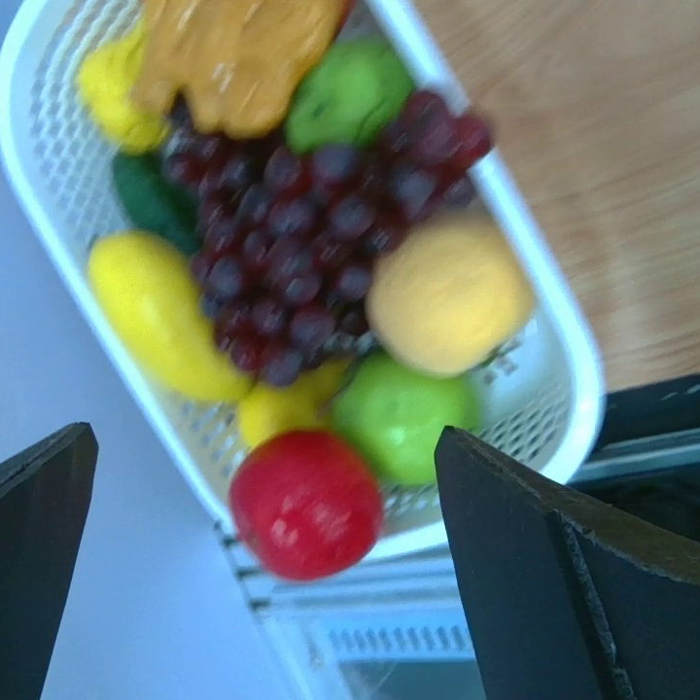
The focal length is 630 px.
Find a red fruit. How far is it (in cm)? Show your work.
Position in the image: (305, 497)
Opposite edges: (270, 440), (339, 571)
Size in pixels = √((339 - 270)² + (571 - 440)²) = 148 px
Actual size ≈ 7.5 cm
Depth = focal length × actual size / size in pixels = 630 × 7.5 / 148 = 31.9 cm
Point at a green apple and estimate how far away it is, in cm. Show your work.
Position in the image: (397, 404)
Opposite edges: (367, 460), (432, 377)
Size in pixels = √((432 - 367)² + (460 - 377)²) = 105 px
Actual size ≈ 5.6 cm
Depth = focal length × actual size / size in pixels = 630 × 5.6 / 105 = 33.6 cm
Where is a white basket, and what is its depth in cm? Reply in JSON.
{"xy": [543, 380], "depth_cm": 34.3}
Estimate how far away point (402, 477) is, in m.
0.336
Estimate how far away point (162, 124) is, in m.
0.370
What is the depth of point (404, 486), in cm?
34.6
